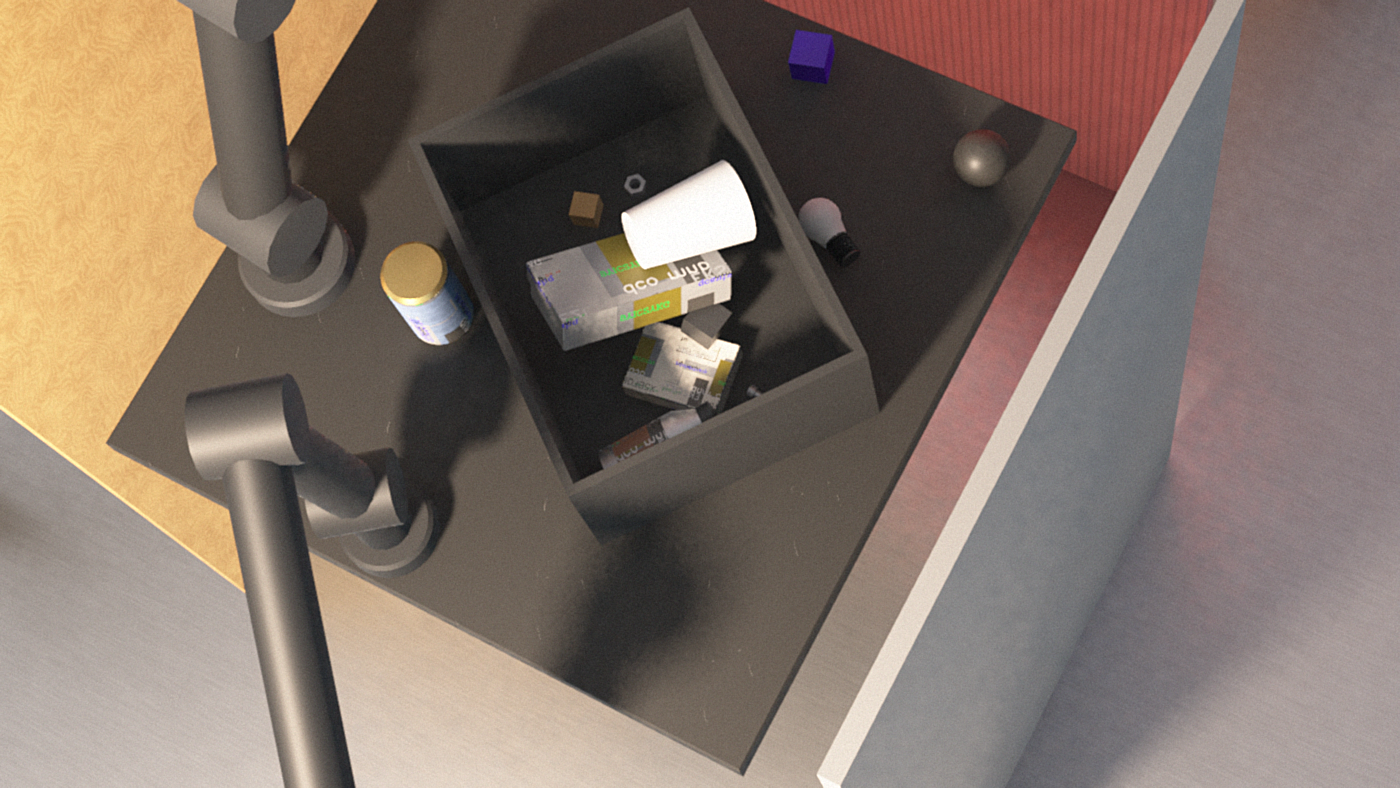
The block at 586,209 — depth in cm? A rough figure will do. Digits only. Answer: 238
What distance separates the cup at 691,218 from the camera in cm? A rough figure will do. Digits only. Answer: 223
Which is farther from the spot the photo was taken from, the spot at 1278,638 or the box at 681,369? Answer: spot at 1278,638
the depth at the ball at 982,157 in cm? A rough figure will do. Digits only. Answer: 231
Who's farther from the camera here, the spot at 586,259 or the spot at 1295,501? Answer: spot at 1295,501
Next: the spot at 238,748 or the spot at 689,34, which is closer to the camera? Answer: spot at 689,34
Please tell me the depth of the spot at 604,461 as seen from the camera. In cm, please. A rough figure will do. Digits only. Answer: 227
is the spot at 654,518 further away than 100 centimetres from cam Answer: yes
